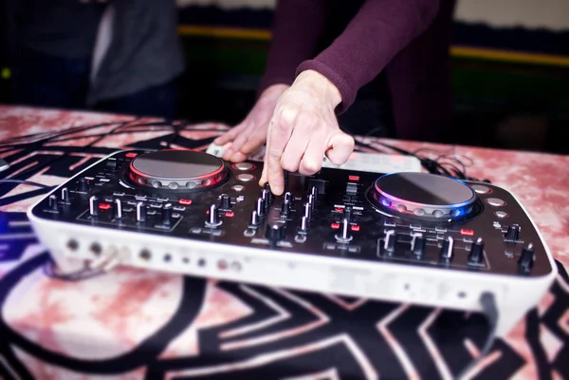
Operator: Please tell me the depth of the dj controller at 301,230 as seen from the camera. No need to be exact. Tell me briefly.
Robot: 702 millimetres, roughly.
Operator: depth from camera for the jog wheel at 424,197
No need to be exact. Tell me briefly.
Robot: Maybe 753 millimetres.
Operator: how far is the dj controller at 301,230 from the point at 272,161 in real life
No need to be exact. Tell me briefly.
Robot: Around 110 millimetres, point to point.
